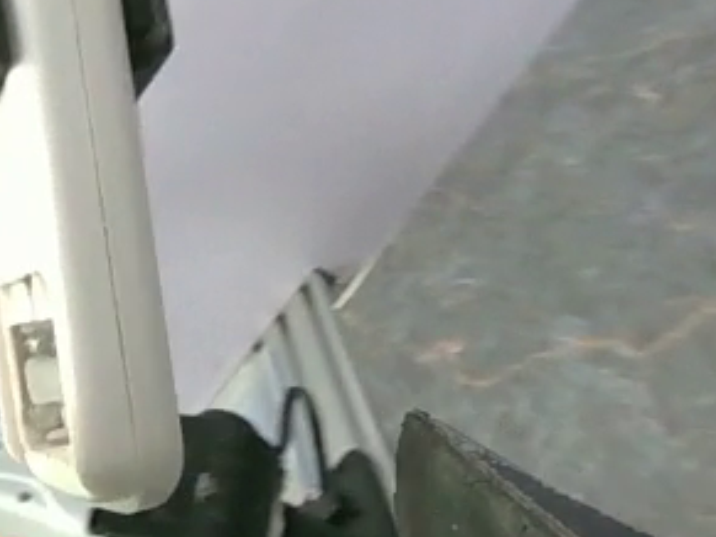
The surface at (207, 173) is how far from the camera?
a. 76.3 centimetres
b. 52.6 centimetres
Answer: a
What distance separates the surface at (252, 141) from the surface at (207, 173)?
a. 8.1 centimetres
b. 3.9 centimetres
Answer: b
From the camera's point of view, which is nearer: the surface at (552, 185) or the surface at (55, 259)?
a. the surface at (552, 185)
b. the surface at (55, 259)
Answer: b
